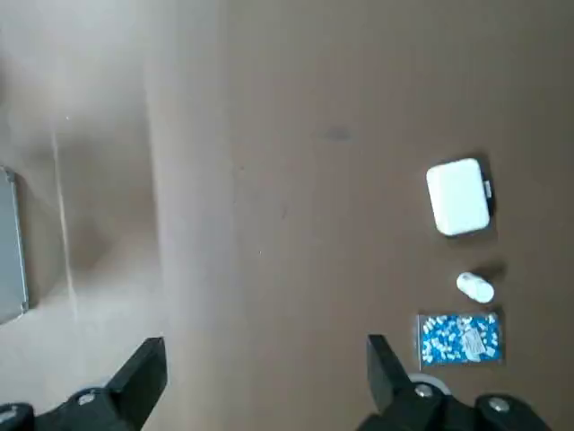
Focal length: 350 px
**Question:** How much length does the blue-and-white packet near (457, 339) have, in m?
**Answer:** 0.140 meters

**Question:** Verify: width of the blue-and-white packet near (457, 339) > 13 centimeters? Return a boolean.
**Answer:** False

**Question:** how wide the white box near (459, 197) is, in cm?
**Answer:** 10.7 centimeters

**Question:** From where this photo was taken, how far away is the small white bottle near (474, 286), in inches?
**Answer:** 20.5 inches

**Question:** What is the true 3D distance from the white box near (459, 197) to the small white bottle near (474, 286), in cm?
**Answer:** 13.8 centimeters

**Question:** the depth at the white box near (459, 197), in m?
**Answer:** 0.523 meters

